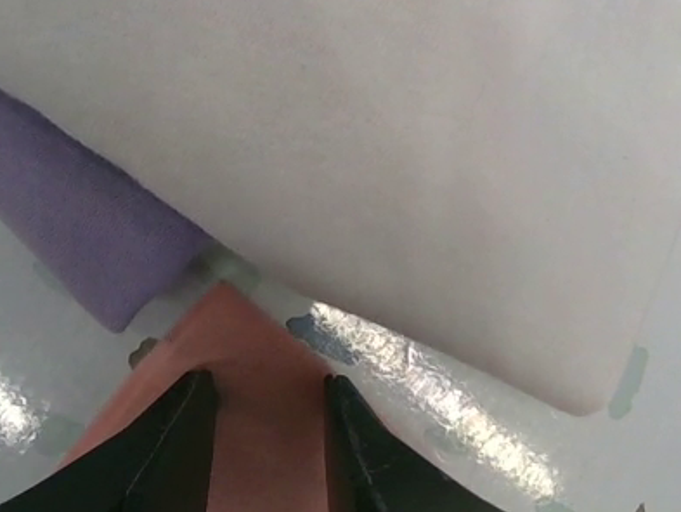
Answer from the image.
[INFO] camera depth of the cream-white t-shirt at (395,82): 9.2 centimetres
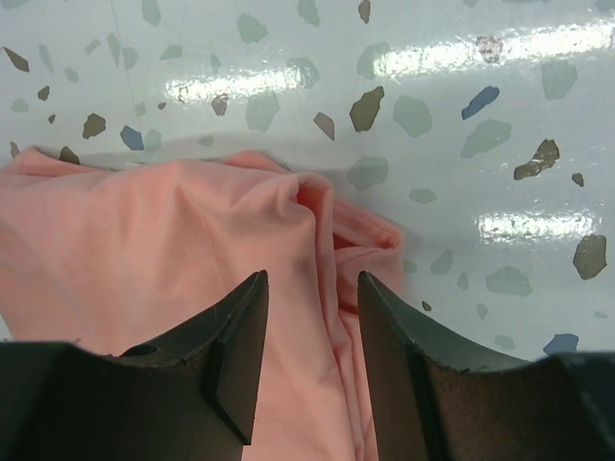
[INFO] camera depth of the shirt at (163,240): 17.1 centimetres
